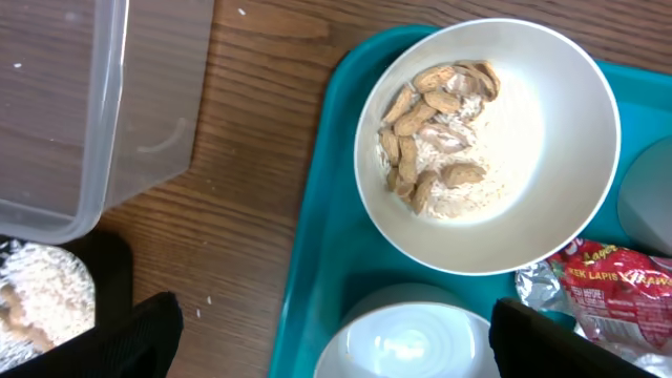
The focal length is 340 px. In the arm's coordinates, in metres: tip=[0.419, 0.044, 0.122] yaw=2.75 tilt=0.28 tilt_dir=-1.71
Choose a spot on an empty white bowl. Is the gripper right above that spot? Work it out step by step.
Empty white bowl: pixel (404, 341)
Where the gripper would land: (349, 206)
Gap right in the picture ≈ 0.039 m
Gap up in the picture ≈ -0.091 m
Picture right, in the arm's axes = (cos(yaw), sin(yaw)) = (cos(2.75), sin(2.75)) = (-0.924, 0.382)
Picture up, in the arm's axes = (-sin(yaw), cos(yaw)) = (-0.382, -0.924)
Move = gap right * picture right + gap up * picture up = 0.039 * (-0.924, 0.382) + (-0.091) * (-0.382, -0.924) = (-0.001, 0.099) m
New position = tip + move = (0.419, 0.044) + (-0.001, 0.099) = (0.418, 0.143) m
Distance to move = sqrt((-0.001)^2 + 0.099^2) = 0.099 m
Lined up (within 0.02 m)? 0.099 >= 0.02, so no
